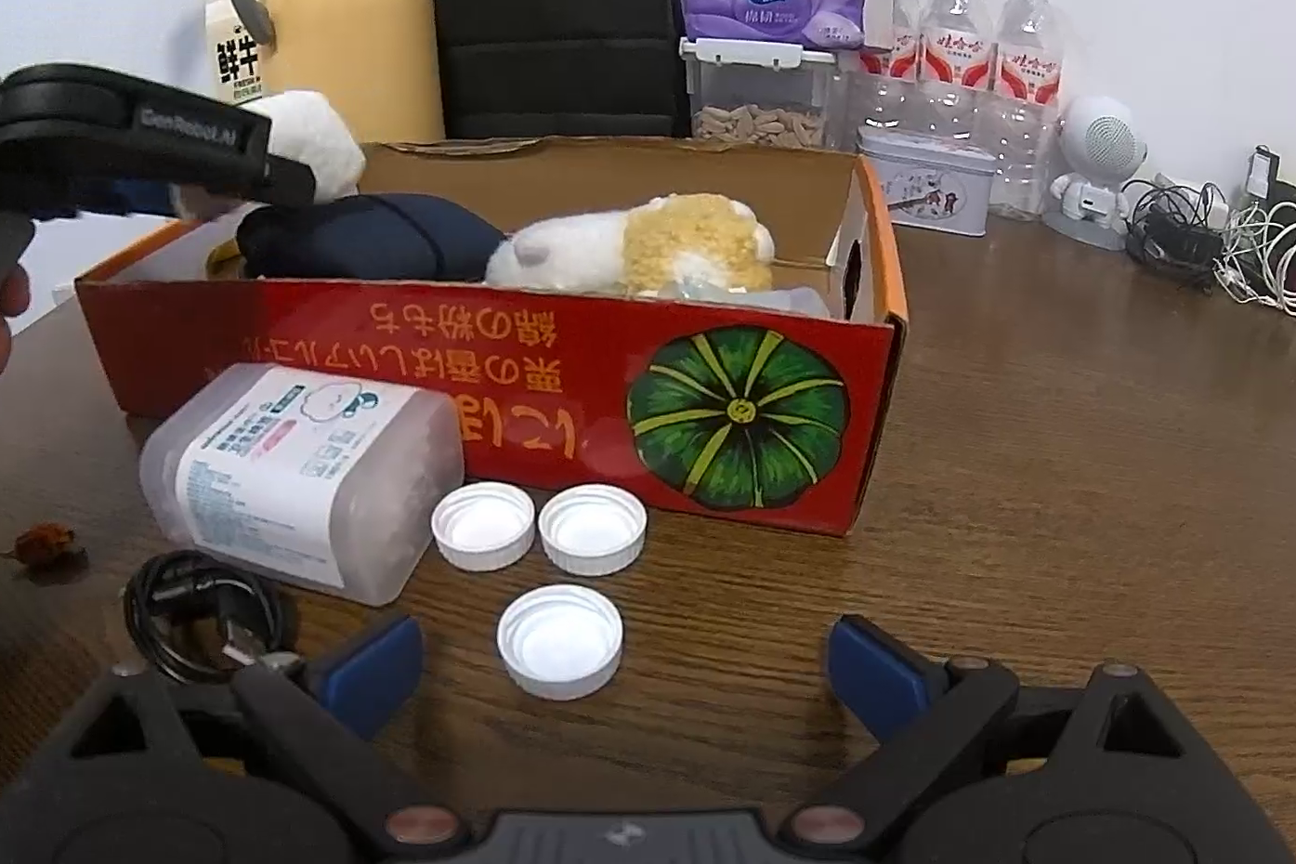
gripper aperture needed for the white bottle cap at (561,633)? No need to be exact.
3 cm
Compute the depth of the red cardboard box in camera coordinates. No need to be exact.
18 cm
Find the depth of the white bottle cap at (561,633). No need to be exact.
16 cm
